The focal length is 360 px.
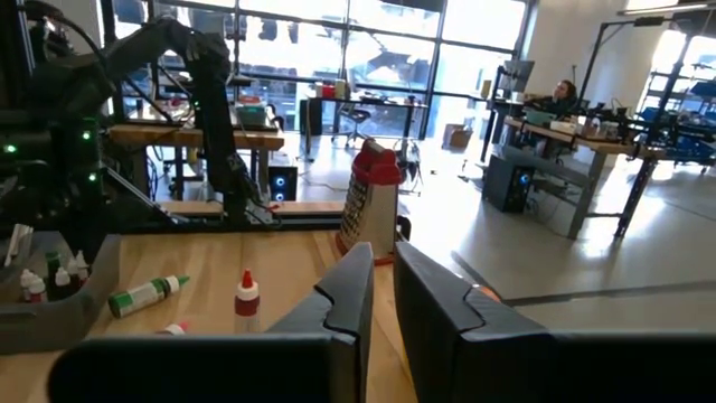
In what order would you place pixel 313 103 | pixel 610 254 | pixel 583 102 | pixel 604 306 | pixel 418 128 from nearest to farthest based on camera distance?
pixel 604 306
pixel 610 254
pixel 583 102
pixel 313 103
pixel 418 128

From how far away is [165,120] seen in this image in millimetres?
1801

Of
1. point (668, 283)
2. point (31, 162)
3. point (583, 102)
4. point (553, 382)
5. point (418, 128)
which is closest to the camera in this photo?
point (553, 382)

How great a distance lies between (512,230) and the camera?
3170mm

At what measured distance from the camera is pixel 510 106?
3.776 m

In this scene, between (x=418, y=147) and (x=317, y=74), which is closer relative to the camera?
(x=317, y=74)

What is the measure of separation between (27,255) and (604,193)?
4.050 metres

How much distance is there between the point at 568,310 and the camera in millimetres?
2117

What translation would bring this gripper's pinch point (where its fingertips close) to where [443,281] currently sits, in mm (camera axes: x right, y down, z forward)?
(8, -1, -31)

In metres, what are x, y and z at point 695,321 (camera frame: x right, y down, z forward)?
(2.014, 0.736, 2.143)

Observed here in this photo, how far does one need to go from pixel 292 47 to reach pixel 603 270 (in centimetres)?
367.6

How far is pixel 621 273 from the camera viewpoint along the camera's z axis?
260.1 cm

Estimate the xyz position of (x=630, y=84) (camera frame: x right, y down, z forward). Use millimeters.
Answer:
(2712, -1116, 3560)

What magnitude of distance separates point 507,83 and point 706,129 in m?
1.788

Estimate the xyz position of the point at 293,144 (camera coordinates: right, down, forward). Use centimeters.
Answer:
(-74.2, -63.1, 437.2)

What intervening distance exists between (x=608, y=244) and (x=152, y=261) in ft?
11.437

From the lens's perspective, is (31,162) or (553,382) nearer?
(553,382)

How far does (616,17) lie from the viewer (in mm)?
3840

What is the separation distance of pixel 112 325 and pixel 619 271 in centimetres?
312.6

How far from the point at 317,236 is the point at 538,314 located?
5.678ft

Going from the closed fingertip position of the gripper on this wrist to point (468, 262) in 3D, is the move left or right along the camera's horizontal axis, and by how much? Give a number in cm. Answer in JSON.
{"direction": "right", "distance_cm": 77.6}

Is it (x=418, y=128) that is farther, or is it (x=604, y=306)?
(x=418, y=128)

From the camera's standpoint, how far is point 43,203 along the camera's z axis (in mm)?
448

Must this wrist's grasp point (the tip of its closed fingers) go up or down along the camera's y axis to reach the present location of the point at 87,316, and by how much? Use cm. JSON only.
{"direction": "down", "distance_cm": 14.7}

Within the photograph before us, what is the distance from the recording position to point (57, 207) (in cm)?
45.8

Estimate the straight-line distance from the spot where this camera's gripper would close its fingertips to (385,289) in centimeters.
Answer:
60.6

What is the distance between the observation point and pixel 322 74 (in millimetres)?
4267
